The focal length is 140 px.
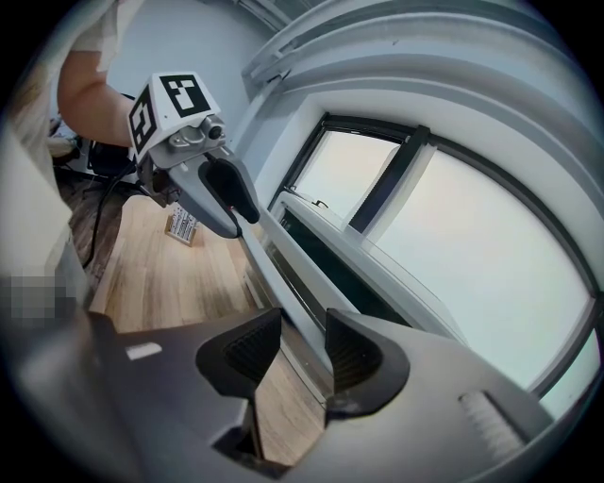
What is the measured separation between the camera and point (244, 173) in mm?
183

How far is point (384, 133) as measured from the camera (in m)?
0.772

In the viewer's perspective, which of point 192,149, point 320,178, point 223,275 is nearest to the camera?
point 192,149

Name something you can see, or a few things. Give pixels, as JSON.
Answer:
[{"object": "handle", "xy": [322, 204]}]

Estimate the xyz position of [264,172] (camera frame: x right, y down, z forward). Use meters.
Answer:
(-0.355, -0.604, 1.188)

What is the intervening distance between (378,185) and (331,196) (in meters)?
0.401

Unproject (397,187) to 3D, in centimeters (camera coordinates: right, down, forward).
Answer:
(56.2, -31.1, 73.6)

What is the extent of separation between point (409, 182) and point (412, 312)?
3.020ft

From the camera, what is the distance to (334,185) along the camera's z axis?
3.609ft

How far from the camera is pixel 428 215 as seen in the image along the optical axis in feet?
2.154

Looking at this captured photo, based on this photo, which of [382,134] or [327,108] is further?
[327,108]

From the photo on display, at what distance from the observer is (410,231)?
0.727 metres

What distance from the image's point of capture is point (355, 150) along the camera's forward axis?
3.214 ft

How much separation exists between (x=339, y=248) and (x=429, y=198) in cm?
86.4

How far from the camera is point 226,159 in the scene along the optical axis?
0.157 meters

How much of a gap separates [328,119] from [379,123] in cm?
51.7

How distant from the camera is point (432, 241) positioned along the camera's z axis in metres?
0.632

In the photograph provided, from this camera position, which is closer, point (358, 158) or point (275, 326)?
point (275, 326)
